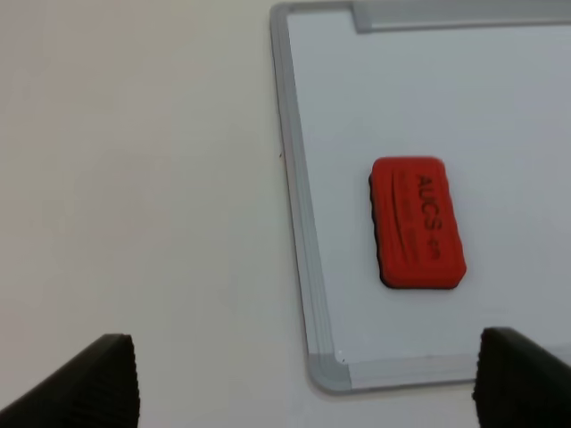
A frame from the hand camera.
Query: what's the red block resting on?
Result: The red block is resting on a whiteboard with a grey frame.
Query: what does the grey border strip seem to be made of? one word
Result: Metal
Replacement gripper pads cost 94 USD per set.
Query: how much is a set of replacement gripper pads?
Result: A set of replacement gripper pads costs 94 USD.
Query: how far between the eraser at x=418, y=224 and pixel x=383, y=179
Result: around 5 cm
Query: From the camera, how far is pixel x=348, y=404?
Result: around 34 cm
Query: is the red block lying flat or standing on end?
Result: The red block is lying flat.
